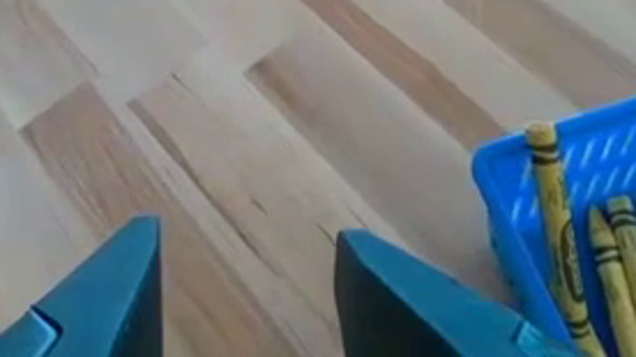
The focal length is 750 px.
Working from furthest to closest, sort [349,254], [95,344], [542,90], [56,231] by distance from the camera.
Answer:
[542,90], [56,231], [349,254], [95,344]

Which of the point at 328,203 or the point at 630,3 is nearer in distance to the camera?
the point at 328,203

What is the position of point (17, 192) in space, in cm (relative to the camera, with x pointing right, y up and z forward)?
(-12.6, -0.6, 29.8)

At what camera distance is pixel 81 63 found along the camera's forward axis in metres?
0.322

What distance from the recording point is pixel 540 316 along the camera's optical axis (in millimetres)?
226

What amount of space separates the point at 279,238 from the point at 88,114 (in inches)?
3.94

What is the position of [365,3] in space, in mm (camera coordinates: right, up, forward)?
(20, 78, 333)

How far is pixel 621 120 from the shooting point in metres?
0.249

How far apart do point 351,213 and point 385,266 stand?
0.662ft

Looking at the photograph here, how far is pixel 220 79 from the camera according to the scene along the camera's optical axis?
31.8 cm

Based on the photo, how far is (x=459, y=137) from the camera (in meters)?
0.308

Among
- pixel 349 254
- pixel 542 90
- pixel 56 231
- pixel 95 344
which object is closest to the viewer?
pixel 95 344

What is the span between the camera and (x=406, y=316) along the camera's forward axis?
8.4 centimetres

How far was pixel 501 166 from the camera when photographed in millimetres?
243

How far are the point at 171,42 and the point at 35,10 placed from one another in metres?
0.071

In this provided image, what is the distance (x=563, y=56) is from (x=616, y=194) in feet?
0.219

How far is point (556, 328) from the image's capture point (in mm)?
222

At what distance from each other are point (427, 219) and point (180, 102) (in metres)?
0.112

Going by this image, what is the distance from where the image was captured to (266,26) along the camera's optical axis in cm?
32.9

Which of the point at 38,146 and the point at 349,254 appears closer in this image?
the point at 349,254

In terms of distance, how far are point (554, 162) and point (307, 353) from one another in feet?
0.351

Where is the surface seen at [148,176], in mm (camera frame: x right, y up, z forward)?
(-70, 1, 301)

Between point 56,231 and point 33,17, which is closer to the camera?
point 56,231
